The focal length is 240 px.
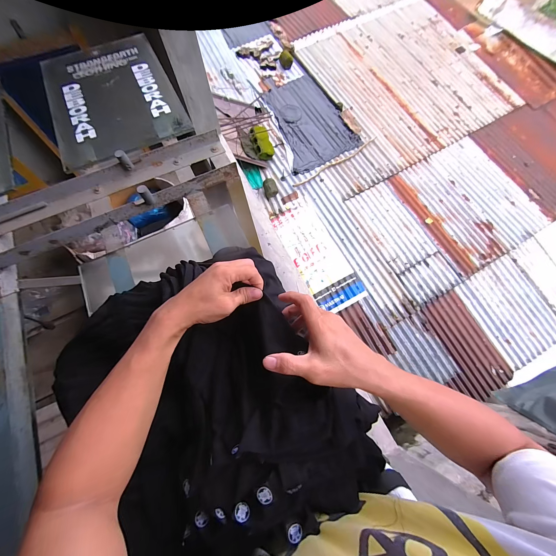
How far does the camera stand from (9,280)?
66.7cm

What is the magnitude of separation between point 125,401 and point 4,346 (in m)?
0.55

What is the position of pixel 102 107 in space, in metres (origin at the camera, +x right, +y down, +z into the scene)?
(-0.619, -0.601, 0.864)

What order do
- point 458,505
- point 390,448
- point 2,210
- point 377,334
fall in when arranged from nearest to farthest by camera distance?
1. point 458,505
2. point 2,210
3. point 390,448
4. point 377,334

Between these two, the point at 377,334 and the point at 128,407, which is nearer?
the point at 128,407

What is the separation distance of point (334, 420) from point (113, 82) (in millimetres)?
1292

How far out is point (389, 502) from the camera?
0.31 m

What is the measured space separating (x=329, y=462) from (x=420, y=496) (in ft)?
1.99

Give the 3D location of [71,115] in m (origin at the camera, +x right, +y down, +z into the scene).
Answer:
(-0.711, -0.561, 0.845)

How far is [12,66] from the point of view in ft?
4.63

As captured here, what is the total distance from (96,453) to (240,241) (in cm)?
48.7

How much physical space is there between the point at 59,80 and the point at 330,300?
8.015ft

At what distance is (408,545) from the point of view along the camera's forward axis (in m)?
0.24

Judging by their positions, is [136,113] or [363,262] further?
[363,262]

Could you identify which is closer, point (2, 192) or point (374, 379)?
point (374, 379)

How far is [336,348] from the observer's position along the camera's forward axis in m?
0.29

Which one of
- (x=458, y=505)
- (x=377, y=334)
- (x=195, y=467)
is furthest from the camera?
(x=377, y=334)

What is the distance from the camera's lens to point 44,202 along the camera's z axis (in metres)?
0.71

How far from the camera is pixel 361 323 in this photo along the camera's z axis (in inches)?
104.41

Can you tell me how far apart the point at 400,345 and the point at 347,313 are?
62.7 cm

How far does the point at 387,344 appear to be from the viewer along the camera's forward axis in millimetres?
2572

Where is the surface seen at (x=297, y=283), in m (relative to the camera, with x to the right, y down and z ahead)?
(0.099, 0.031, 1.273)

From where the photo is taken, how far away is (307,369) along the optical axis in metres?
0.28
